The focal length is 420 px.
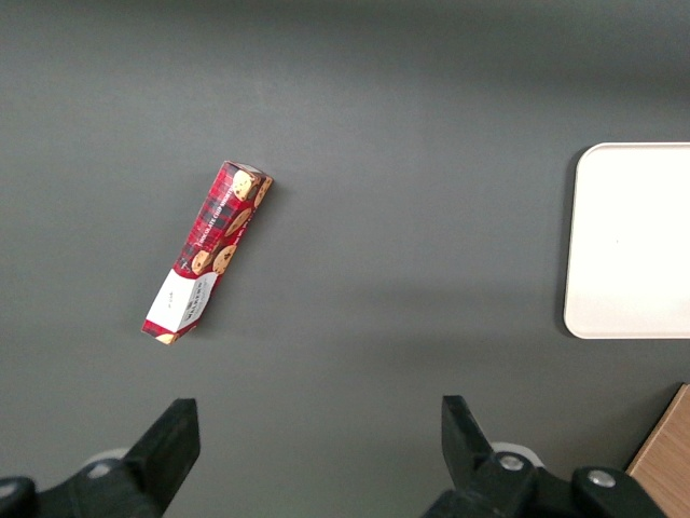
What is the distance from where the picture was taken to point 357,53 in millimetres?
500

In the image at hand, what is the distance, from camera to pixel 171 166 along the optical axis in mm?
517

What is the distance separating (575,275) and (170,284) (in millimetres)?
510

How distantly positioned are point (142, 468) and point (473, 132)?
51.5 cm

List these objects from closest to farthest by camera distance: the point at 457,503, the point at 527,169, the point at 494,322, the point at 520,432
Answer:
the point at 457,503
the point at 527,169
the point at 494,322
the point at 520,432

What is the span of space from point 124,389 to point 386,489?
0.402 meters

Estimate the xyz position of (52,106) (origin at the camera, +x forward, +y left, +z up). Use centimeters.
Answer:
(50.2, 35.7, 19.1)

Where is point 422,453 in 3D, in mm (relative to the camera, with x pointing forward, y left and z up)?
(606, -108, -275)

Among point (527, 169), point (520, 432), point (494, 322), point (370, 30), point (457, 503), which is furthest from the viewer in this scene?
point (520, 432)

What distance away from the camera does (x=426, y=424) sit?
597mm

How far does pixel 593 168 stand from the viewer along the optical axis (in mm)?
530

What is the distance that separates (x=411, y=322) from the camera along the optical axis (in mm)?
563

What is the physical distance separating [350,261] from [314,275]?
0.051 metres

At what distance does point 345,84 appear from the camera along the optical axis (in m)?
0.507

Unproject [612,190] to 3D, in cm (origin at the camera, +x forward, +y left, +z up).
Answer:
(53.7, -34.2, 9.6)

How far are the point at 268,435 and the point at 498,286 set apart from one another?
15.00 inches

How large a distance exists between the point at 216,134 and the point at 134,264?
19.9 cm

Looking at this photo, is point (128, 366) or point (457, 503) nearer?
point (457, 503)

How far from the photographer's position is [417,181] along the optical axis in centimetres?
53.0

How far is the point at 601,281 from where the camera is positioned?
558 millimetres

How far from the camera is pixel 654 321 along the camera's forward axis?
57.2 cm

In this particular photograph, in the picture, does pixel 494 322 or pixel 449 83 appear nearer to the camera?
pixel 449 83
